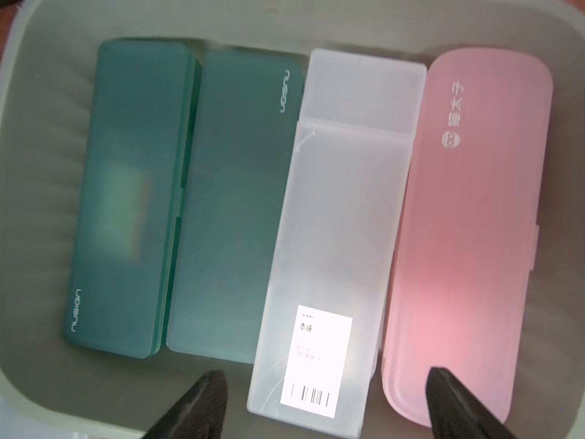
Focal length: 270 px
Input: I need the distance from the fingertips to the shallow grey-green plastic storage box at (13, 173). Answer in mm. Just the number.
Output: 230
